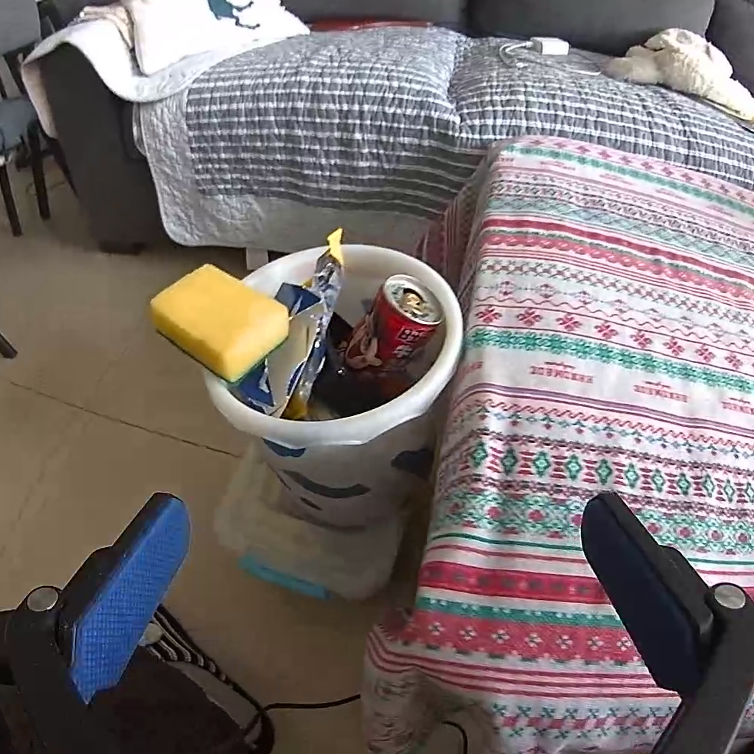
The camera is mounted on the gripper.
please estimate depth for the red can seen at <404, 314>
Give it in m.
Maybe 0.310 meters.

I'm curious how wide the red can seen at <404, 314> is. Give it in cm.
roughly 4.5 centimeters

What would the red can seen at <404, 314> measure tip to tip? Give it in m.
Somewhere around 0.075 meters.

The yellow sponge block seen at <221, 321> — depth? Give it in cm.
The camera is 28.0 centimeters from the yellow sponge block seen at <221, 321>.

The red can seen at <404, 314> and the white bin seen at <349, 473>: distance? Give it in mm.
I'd say 116 millimeters.

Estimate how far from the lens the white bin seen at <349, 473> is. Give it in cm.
Roughly 32.2 centimeters from the viewpoint.

